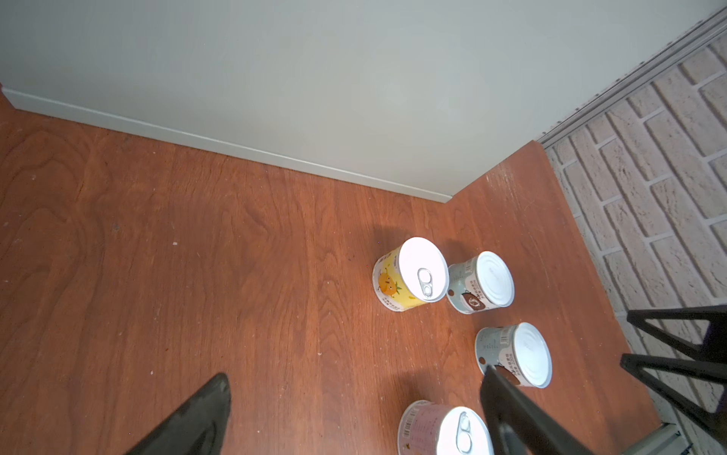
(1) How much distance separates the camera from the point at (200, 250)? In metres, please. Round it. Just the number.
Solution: 0.26
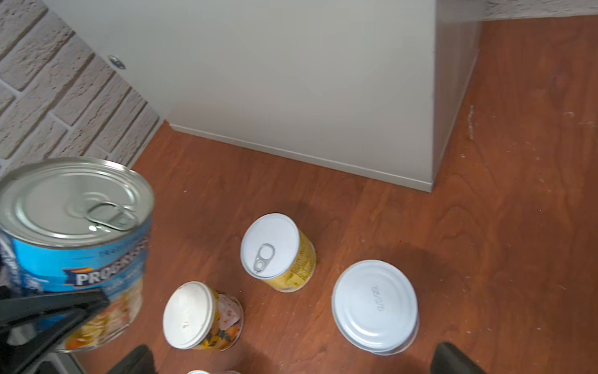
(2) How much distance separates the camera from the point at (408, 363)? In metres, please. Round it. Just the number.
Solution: 0.27
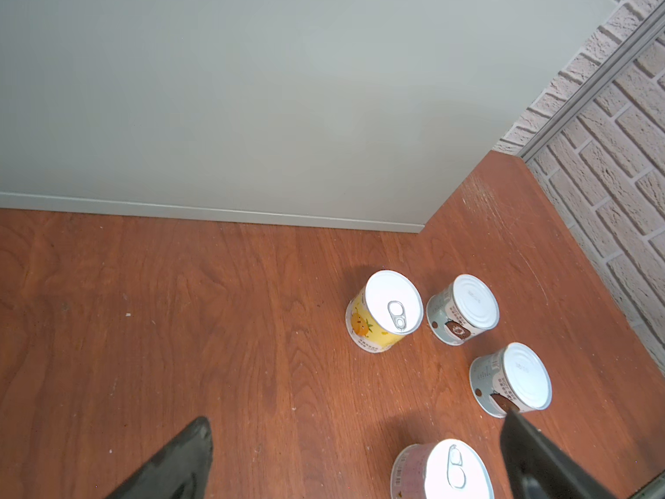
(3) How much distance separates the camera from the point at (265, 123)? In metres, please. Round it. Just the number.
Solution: 0.29
